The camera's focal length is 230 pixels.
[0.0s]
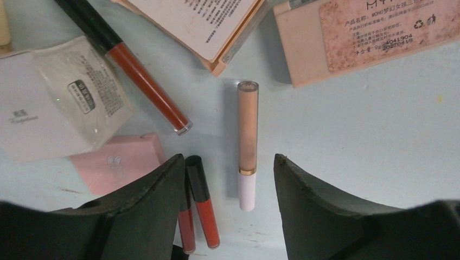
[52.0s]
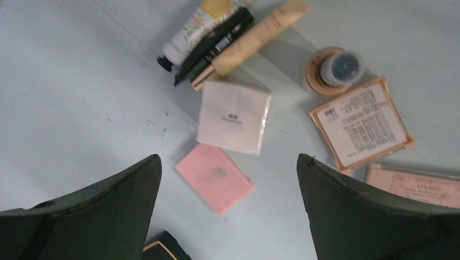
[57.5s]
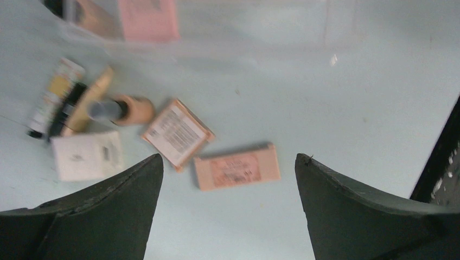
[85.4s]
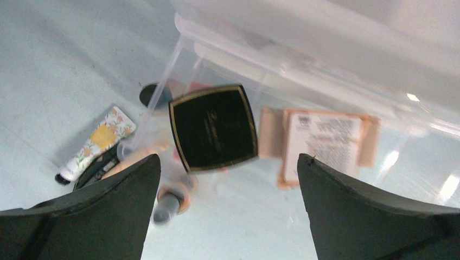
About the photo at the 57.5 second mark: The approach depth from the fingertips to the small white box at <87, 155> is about 7.3 centimetres.
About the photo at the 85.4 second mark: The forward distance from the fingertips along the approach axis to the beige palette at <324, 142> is 3.4 centimetres.
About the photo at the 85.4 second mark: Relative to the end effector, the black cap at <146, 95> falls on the left.
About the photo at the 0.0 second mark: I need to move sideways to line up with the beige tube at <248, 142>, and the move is 1.3 centimetres to the right.
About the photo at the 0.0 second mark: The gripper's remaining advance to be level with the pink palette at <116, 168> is 1.2 centimetres.
